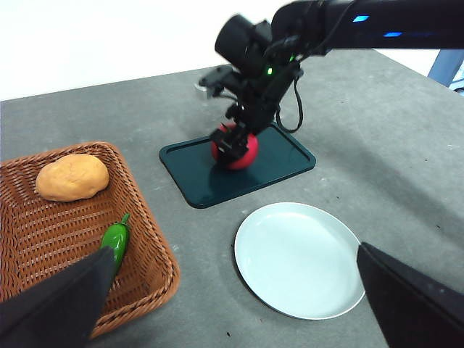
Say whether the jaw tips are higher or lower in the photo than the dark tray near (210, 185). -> lower
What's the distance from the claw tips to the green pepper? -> ~333 millimeters
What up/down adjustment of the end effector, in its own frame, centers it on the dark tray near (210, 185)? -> down by 142 millimeters
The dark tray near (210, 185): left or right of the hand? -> left
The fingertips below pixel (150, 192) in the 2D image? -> yes
